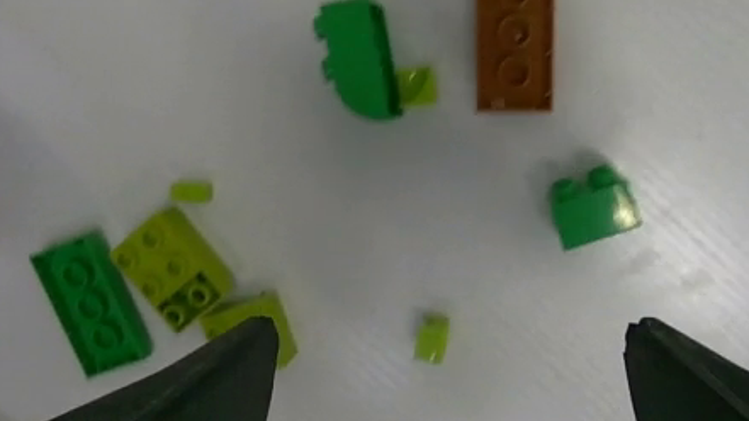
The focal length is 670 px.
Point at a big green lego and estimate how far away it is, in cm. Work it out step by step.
Position in the image: (94, 304)
Endpoints: (64, 243), (120, 365)
Span in pixels = sqrt((120 - 64)**2 + (365 - 243)**2) = 134 px
Real span ~ 6.2 cm
Distance from the camera = focal length * real span / span in pixels = 670 * 6.2 / 134 = 31.0 cm
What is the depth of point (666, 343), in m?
0.123
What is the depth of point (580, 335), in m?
0.302
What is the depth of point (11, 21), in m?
0.295
